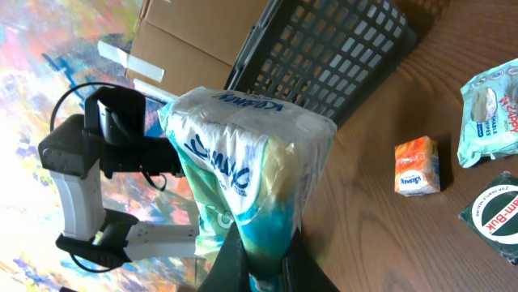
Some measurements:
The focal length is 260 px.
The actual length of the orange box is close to 7.7 centimetres.
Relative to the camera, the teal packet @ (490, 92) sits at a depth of 29.6 centimetres.
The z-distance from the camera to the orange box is 33.7 centimetres.
